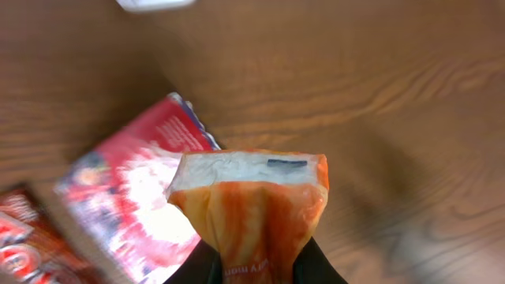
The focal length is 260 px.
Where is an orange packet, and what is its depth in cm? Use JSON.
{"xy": [249, 196], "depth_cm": 6.9}
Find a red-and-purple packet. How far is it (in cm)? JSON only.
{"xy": [116, 181], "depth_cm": 19.4}
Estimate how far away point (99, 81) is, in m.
0.255
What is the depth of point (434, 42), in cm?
48.2
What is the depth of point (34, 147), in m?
0.227
